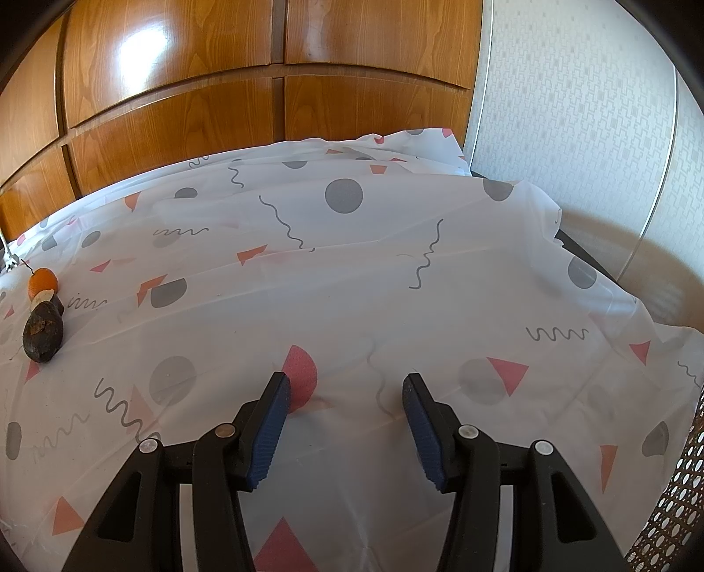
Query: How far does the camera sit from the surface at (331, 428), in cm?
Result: 10.7
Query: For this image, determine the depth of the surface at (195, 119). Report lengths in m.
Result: 0.288
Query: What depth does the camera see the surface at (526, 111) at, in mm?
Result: 302
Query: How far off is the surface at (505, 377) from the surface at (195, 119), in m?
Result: 0.479
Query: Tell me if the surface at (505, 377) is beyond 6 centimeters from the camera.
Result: yes
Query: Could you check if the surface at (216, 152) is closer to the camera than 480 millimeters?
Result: yes
